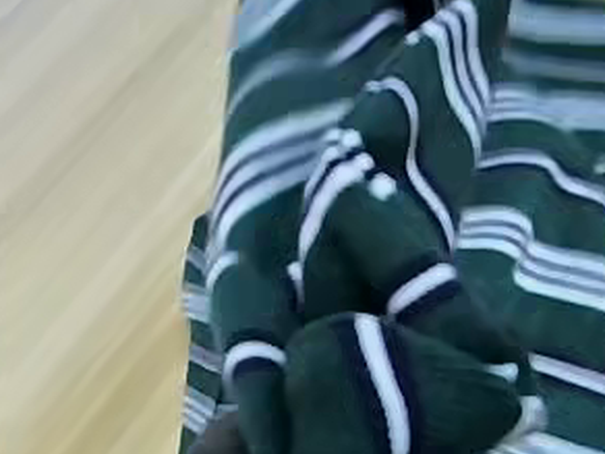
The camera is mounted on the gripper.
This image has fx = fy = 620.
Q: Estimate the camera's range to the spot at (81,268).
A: 305 mm
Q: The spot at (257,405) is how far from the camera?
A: 68 mm
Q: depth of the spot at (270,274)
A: 90 mm
